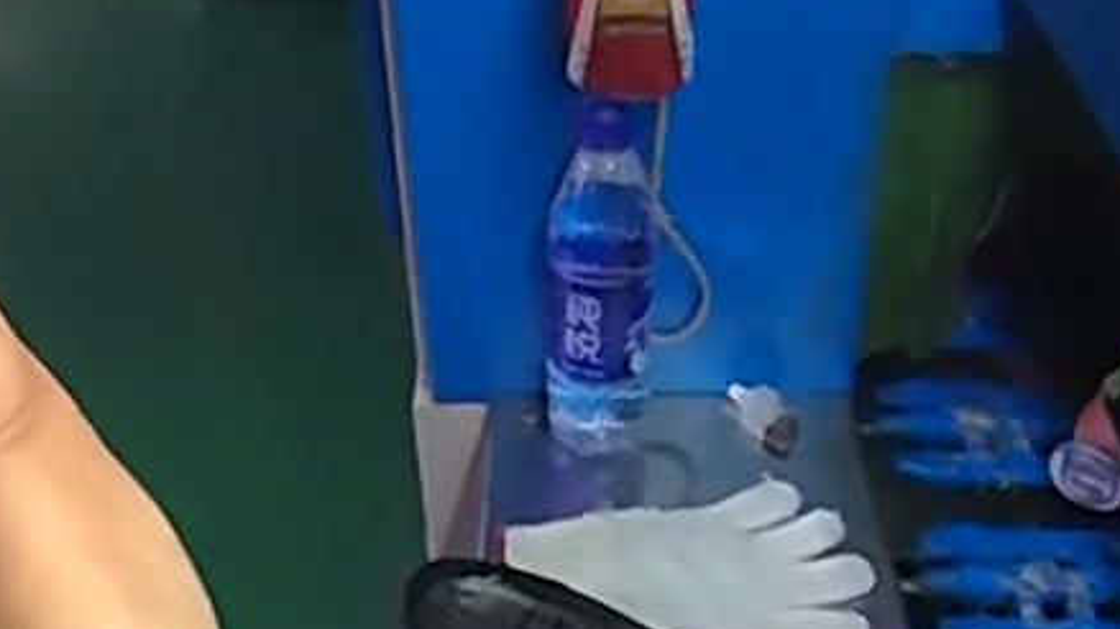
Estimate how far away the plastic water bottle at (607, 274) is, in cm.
85.6
